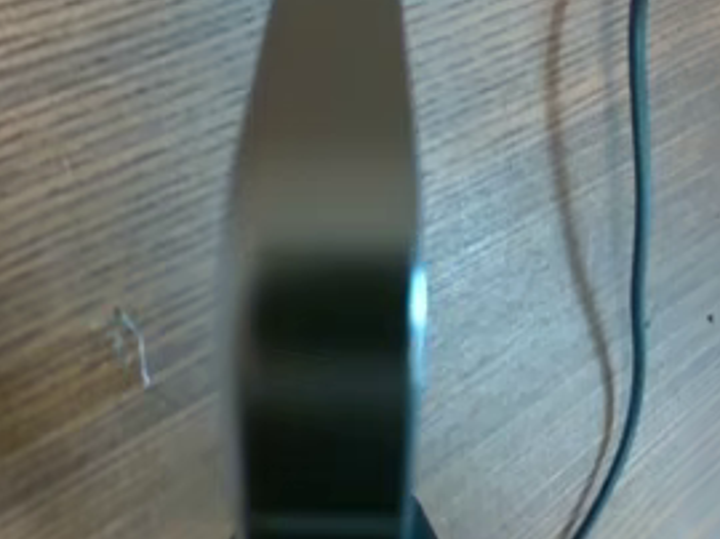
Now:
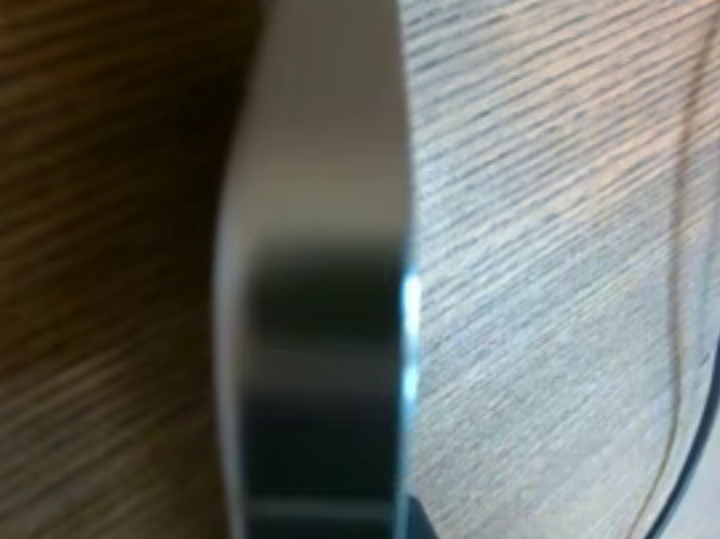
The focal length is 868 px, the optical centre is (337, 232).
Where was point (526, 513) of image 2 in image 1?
[460, 455]
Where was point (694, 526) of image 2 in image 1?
[683, 502]
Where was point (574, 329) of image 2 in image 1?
[473, 279]
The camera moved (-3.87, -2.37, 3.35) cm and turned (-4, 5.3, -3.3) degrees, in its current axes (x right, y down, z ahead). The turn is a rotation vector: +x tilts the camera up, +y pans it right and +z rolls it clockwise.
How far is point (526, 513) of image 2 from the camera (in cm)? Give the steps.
Match in image 1: (460, 455)
Lens distortion: small
Corrected for the turn = (460, 455) rotated by (4, -5.3, 3.3) degrees = (367, 394)
Parallax in x = 367 - 526 = -159 px
Pixels from centre = 367 - 337 = 30 px
Depth = (focal length * move right - pixels from centre * move ahead) / parallax = (868 * (-3.87) - 30 * 3.35) / (-159) = (-3359.16 - 100.5) / (-159) = -3459.66 / (-159) = 21.8 cm
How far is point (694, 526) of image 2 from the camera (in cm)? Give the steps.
Match in image 1: (683, 502)
Lens distortion: small
Corrected for the turn = (683, 502) rotated by (4, -5.3, 3.3) degrees = (574, 446)
Parallax in x = 574 - 694 = -120 px
Pixels from centre = 574 - 337 = 237 px
Depth = (focal length * move right - pixels from centre * move ahead) / parallax = (868 * (-3.87) - 237 * 3.35) / (-120) = (-3359.16 - 793.95) / (-120) = -4153.11 / (-120) = 34.6 cm
